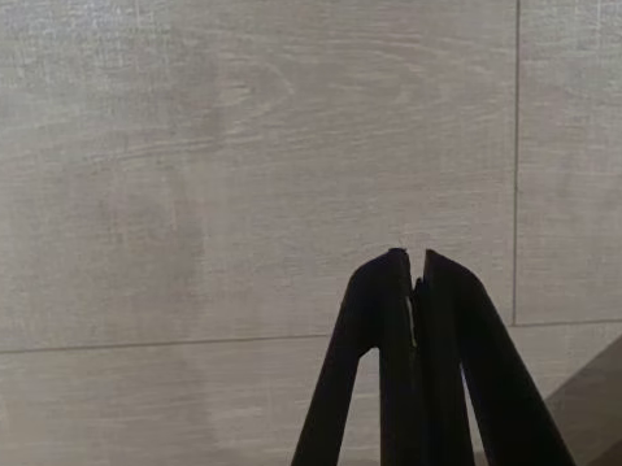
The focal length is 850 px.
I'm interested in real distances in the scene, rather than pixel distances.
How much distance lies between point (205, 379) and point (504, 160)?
212 mm

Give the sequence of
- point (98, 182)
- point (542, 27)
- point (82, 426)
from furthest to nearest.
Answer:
point (82, 426)
point (98, 182)
point (542, 27)

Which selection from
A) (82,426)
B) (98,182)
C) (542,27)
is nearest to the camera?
(542,27)

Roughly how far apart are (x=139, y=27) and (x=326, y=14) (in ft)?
0.309

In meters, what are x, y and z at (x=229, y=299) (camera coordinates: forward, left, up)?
(0.482, 0.046, -0.038)

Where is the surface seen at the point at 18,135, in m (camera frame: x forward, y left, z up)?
(0.460, 0.154, 0.051)

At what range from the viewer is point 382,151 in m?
0.452

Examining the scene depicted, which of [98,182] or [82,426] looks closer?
[98,182]

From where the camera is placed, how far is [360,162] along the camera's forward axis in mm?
455

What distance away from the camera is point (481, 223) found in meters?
0.462

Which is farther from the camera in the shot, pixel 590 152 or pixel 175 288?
pixel 175 288

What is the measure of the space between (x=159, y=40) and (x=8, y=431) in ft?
0.839

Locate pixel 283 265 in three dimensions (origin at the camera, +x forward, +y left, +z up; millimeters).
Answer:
(474, 14, -18)

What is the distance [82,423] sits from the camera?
512 millimetres

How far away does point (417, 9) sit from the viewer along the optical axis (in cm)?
43.0

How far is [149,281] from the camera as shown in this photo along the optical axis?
481 mm

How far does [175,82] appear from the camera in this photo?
1.467 ft

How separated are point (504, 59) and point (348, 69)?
7.9 cm

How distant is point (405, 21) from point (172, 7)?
116mm

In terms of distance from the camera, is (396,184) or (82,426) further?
(82,426)

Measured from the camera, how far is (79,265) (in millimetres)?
480

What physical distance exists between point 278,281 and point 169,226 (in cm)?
6.7

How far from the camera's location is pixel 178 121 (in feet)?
1.485
